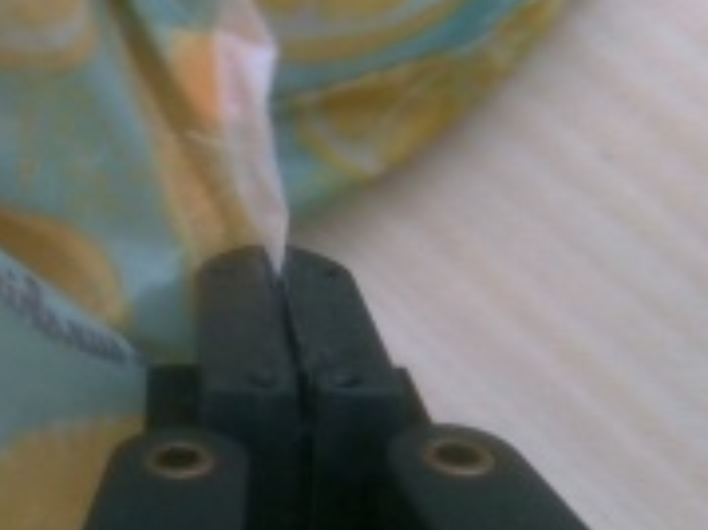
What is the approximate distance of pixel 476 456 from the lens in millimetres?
74

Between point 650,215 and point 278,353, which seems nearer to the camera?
point 278,353

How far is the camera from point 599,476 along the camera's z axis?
5.44 inches

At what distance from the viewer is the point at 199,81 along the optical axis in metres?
0.115

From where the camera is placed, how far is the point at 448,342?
14.0 cm

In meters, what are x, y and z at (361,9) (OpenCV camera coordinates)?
(0.001, -0.039, 0.132)

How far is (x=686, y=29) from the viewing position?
0.547 feet

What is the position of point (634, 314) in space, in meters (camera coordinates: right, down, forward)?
(0.043, 0.008, 0.148)

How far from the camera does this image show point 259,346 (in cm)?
8.4

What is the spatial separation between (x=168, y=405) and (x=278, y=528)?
15 millimetres

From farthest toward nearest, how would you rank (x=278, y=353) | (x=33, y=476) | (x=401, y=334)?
(x=401, y=334)
(x=33, y=476)
(x=278, y=353)

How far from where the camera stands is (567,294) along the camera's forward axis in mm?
146

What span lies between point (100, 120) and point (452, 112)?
59 mm

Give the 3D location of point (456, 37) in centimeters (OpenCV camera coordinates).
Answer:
(1.5, -3.5, 13.9)

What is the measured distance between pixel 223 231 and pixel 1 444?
0.132ft

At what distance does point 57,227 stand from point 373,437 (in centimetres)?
5.6

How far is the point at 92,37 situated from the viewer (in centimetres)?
10.9

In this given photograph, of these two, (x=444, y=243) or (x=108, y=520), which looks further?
(x=444, y=243)

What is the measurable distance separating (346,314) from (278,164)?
0.146 ft

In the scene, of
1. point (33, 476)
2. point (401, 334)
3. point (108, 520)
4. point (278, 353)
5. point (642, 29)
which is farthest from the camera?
point (642, 29)

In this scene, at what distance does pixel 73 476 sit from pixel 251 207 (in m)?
0.042

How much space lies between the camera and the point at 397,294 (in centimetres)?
14.1

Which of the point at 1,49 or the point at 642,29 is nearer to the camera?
the point at 1,49
